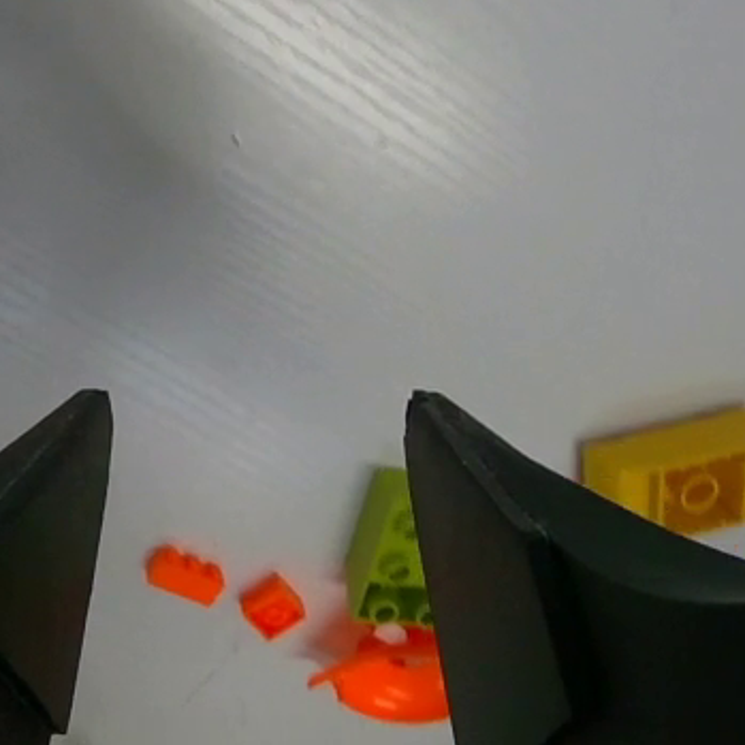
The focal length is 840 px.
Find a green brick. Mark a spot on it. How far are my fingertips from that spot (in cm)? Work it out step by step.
Where the fingertips would meet: pixel (256, 404), depth ≈ 14.9 cm
Green brick: pixel (387, 585), depth ≈ 26.7 cm
Ahead = object depth − fingertip depth = 26.7 − 14.9 = 11.8 cm
Right of the fingertips ≈ 4.0 cm
Down from the fingertips ≈ 7.5 cm
Total distance = √(ahead² + right² + down²) = √(11.8² + 4.0² + 7.5²) = 14.5 cm
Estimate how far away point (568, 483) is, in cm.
9.6
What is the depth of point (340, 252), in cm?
24.2
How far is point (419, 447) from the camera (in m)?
0.134
